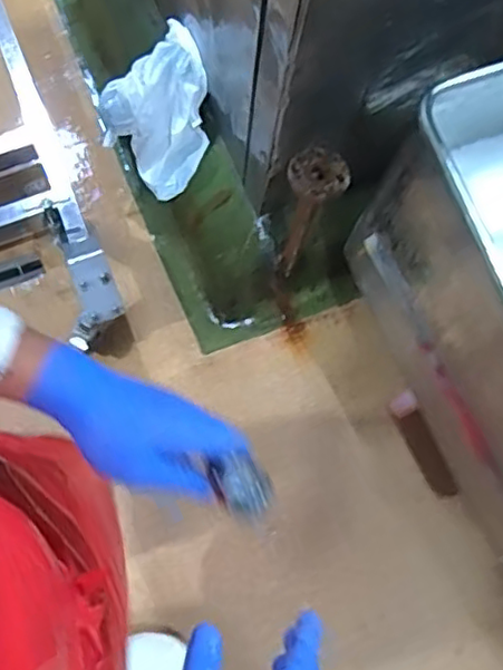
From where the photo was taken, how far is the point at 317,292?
1526 mm

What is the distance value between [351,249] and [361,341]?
0.31 m

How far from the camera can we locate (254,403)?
148.7 centimetres

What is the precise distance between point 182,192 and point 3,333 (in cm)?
108.4

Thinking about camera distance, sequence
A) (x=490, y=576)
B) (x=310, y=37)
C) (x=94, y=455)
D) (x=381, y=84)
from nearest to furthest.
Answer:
(x=94, y=455) < (x=310, y=37) < (x=381, y=84) < (x=490, y=576)

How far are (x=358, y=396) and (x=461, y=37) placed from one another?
0.74 metres

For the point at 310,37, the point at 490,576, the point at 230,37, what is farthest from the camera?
the point at 490,576

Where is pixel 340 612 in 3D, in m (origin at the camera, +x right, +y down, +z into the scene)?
(0.158, 0.502, 1.373)

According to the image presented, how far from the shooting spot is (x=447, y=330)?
1.03m

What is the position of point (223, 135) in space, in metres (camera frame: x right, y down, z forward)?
(-0.062, -0.425, 1.411)

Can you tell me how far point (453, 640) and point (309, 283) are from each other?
724 millimetres

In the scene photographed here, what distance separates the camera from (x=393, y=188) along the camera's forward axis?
1.09 meters

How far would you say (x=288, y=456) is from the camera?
4.804 feet

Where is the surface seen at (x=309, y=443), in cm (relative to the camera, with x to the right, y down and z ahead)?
(11.3, 21.2, 147.9)

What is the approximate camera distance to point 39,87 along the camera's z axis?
1620 millimetres

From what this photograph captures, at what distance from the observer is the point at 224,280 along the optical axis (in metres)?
1.45

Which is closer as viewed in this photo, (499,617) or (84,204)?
(499,617)

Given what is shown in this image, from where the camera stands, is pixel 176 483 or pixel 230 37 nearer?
pixel 176 483

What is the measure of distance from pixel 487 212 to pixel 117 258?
2.618ft

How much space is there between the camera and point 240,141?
139.4 centimetres

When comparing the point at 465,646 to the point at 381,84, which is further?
the point at 465,646

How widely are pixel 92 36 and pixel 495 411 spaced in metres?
1.36

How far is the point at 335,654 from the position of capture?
4.396ft
